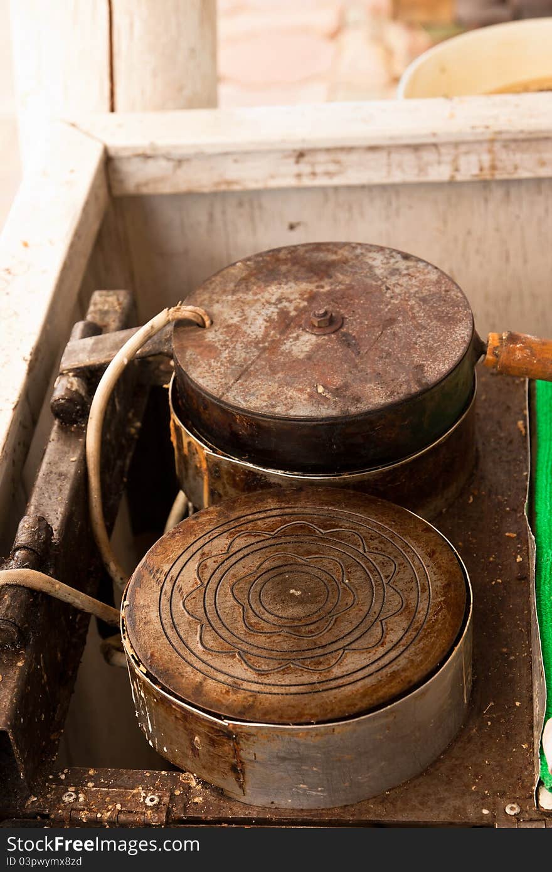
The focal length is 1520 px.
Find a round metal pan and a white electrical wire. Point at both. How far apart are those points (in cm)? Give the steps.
Round metal pan: at (299, 645), depth ≈ 88.5 cm
White electrical wire: at (100, 421), depth ≈ 104.4 cm
Difference in the image plane ≈ 18.8 cm
Depth difference = 104.4 − 88.5 = 15.9 cm
Straight-line distance = √(difference in the image plane² + depth difference²) = √(18.8² + 15.9²) = 24.6 cm
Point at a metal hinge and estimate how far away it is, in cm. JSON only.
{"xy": [110, 807], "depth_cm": 90.3}
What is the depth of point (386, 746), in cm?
87.0
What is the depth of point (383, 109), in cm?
136.7
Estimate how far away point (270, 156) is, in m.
1.357
